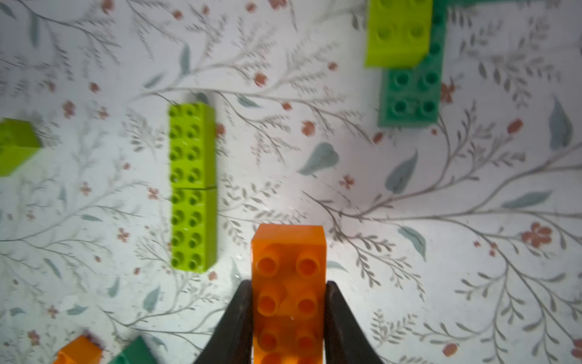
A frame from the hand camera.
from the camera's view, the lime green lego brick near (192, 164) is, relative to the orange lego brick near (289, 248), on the left.
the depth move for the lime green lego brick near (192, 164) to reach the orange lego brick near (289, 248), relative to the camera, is closer
